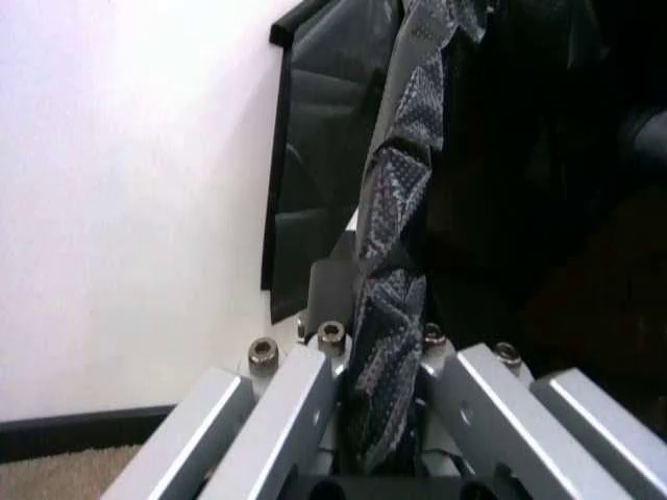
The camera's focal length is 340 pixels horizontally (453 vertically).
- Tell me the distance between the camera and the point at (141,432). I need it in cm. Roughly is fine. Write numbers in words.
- Fifty centimetres.
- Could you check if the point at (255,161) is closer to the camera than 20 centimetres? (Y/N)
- N.
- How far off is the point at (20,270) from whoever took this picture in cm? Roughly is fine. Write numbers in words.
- Thirty-eight centimetres.
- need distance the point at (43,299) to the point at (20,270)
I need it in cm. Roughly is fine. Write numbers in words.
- Three centimetres.
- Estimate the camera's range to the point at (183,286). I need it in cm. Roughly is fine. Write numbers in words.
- Forty-five centimetres.
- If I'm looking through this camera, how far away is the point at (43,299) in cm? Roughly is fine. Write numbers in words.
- Forty centimetres.
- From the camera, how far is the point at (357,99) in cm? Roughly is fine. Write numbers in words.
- Forty centimetres.
